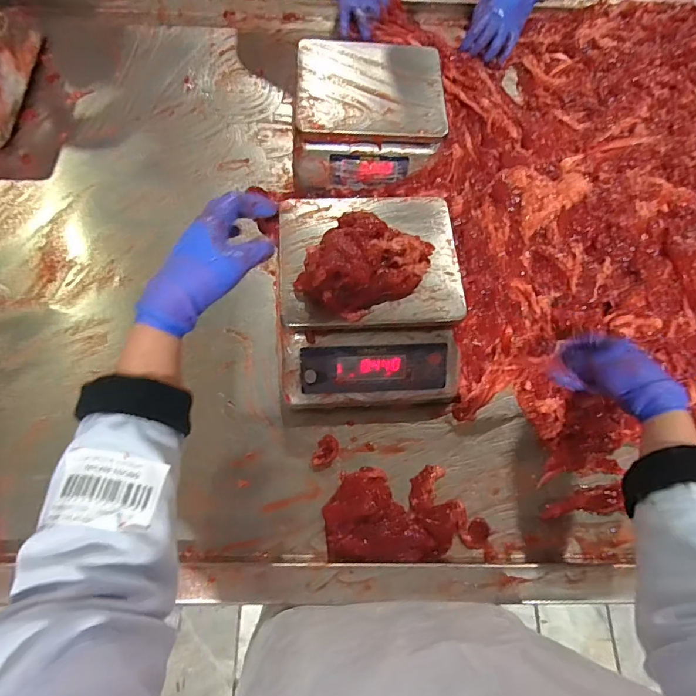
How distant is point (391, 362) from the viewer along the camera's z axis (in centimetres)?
56.8

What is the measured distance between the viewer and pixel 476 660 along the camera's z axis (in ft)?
0.815

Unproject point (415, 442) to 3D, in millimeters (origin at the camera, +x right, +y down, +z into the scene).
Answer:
(87, 122, 586)

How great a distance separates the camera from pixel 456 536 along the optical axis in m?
0.539

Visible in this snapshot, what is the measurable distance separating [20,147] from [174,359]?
2.166ft

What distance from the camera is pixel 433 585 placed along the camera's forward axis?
484 mm

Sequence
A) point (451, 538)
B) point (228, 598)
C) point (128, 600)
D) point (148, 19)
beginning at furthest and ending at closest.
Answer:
point (148, 19) > point (451, 538) > point (228, 598) > point (128, 600)

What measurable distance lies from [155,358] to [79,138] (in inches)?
25.09

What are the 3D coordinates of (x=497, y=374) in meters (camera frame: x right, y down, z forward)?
(0.205, 0.036, 0.618)

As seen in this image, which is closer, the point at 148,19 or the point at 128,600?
the point at 128,600

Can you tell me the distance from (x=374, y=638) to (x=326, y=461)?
0.870 feet

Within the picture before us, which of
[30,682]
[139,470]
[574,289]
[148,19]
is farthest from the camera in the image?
[148,19]

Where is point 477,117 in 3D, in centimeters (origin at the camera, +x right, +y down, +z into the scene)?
(22.3, -39.8, 77.9)

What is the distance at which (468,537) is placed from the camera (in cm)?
53.5

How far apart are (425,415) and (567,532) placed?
0.719 ft

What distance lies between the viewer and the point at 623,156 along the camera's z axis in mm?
702

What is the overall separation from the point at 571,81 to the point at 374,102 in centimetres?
41.5

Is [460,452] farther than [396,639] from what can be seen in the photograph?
Yes

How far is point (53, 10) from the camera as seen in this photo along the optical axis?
842 millimetres

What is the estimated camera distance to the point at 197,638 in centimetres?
119.8

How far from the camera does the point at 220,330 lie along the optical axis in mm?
635

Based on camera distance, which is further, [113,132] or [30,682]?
[113,132]

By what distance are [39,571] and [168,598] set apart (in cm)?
8.2
